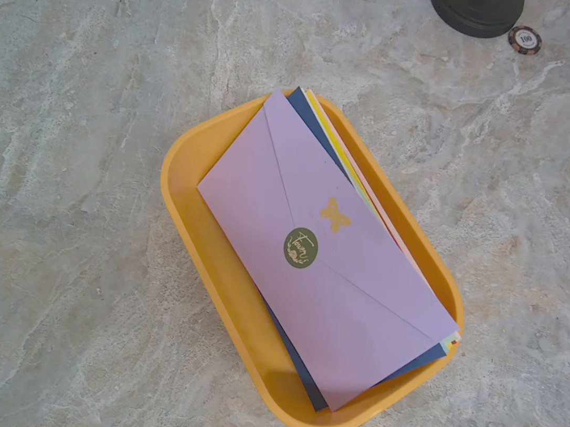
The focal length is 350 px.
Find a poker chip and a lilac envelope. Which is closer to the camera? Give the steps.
Poker chip: pixel (524, 38), depth ≈ 41.9 cm
Lilac envelope: pixel (359, 311), depth ≈ 25.0 cm
Comparison: 25.0 < 41.9
Closer: lilac envelope
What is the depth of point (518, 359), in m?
0.31
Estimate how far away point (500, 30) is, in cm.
41.3
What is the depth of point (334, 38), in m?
0.40
